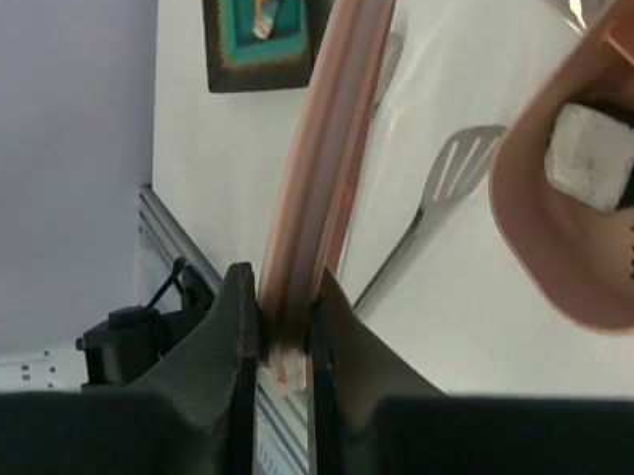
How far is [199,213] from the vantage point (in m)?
0.751

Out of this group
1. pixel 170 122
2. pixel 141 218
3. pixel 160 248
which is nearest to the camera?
pixel 170 122

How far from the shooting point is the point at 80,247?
3.081ft

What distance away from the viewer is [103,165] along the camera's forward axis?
0.894m

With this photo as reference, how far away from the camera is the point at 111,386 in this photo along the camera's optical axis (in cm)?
65.1

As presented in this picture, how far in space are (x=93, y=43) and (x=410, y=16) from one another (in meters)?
0.559

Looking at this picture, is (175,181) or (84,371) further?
(175,181)

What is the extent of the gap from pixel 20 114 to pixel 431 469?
34.49 inches

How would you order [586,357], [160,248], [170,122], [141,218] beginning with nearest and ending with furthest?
[586,357]
[170,122]
[160,248]
[141,218]

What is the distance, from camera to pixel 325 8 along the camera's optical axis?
0.461 meters

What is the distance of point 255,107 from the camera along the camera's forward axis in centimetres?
58.6

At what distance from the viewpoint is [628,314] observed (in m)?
0.270

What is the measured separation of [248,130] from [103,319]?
1.823ft

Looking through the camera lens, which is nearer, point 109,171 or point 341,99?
point 341,99

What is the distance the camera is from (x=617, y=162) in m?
0.258

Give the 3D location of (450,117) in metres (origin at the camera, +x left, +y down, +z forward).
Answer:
(-0.080, -0.072, 0.373)

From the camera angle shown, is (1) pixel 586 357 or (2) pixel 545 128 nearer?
(2) pixel 545 128

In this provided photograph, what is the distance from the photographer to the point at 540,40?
12.26 inches

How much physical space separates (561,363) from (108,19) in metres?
0.708

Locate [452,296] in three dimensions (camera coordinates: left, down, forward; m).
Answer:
(-0.084, 0.036, 0.396)

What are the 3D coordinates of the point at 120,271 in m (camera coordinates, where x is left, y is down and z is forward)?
(0.314, 0.053, 0.999)

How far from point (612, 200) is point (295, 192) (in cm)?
19.7

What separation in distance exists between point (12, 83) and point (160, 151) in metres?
0.207
